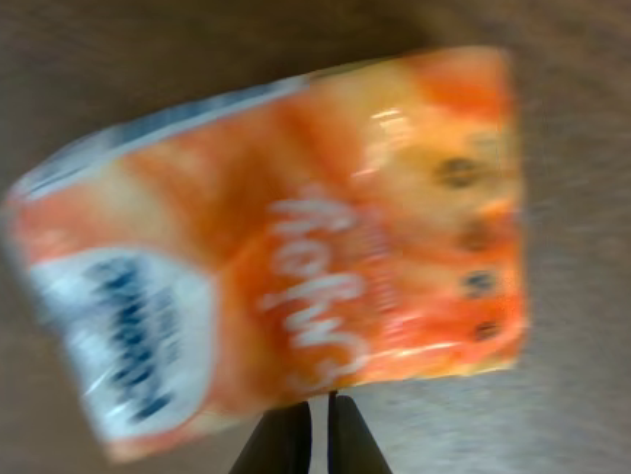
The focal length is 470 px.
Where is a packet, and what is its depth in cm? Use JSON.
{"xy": [266, 239], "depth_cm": 6.8}
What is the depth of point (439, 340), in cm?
7.2
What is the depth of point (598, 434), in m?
0.115
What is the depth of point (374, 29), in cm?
8.4
